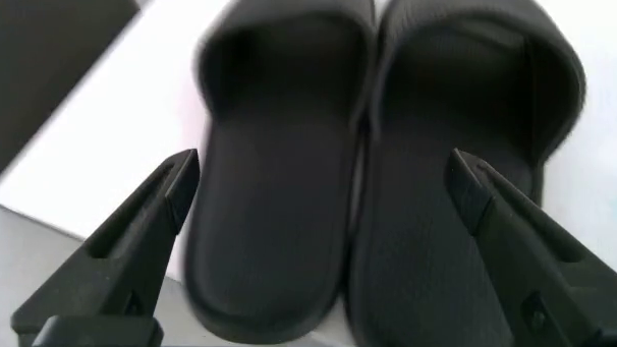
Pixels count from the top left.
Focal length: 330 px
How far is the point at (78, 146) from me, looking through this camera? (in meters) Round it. About 0.21 m
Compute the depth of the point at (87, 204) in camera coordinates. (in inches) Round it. About 8 in
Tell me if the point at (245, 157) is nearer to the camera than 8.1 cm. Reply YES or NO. NO
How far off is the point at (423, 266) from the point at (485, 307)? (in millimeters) About 30 mm
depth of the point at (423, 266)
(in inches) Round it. About 6 in
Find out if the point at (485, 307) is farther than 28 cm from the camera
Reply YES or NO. NO
